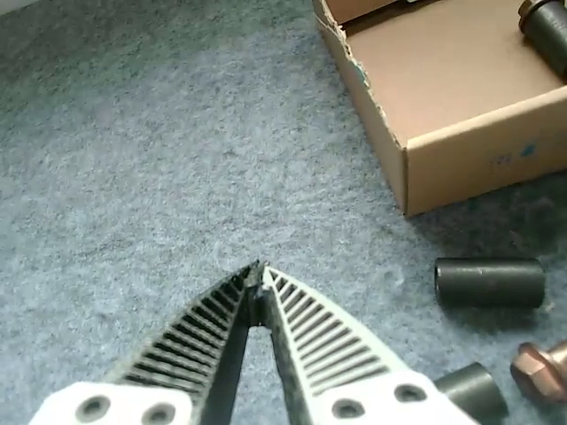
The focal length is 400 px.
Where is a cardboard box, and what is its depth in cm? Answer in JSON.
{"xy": [462, 106], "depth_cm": 19.4}
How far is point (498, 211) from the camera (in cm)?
16.8
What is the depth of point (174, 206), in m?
0.22
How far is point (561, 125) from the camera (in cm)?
13.9
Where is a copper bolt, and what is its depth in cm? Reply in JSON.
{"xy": [538, 371], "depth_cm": 12.6}
